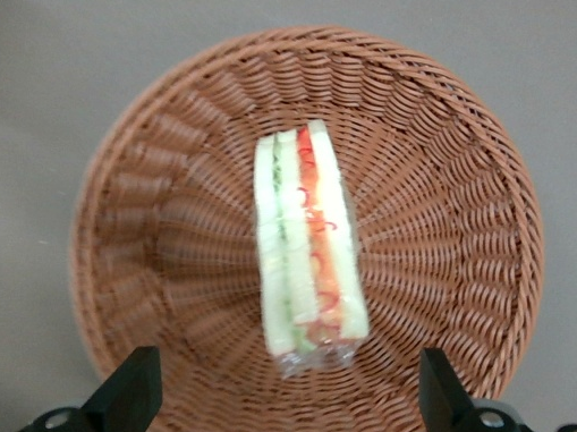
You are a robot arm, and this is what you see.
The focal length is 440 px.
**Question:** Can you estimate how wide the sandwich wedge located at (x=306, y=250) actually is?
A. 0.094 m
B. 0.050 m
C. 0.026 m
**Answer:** B. 0.050 m

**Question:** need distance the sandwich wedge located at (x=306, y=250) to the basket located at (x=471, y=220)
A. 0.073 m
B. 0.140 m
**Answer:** B. 0.140 m

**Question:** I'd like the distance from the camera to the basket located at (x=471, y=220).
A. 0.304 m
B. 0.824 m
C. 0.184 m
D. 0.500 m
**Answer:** A. 0.304 m

